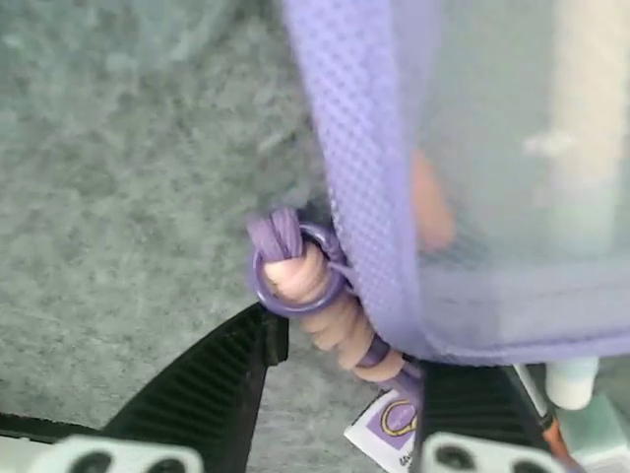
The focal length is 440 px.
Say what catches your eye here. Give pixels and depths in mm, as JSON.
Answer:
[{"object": "cream-coloured stick", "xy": [591, 129], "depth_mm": 88}]

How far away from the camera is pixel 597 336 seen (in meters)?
0.110

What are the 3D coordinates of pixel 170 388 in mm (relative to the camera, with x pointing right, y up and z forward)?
(-31, -31, 91)

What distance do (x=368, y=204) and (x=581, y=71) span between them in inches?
1.82

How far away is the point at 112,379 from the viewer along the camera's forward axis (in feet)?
0.508

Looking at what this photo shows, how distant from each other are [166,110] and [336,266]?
53 millimetres

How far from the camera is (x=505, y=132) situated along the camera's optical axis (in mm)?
91

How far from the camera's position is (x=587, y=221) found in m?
0.099

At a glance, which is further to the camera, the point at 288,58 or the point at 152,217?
the point at 152,217

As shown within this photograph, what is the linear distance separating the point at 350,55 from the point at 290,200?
39 mm

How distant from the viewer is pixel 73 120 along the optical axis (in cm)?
10.2

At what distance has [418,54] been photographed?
0.084 metres

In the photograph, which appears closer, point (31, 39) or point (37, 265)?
point (31, 39)

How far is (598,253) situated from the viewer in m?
0.103

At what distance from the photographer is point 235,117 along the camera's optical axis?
9.7 centimetres

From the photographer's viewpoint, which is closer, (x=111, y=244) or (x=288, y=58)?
(x=288, y=58)

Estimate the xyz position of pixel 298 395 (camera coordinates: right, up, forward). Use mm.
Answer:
(-9, -53, 148)

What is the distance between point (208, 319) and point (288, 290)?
0.036 metres
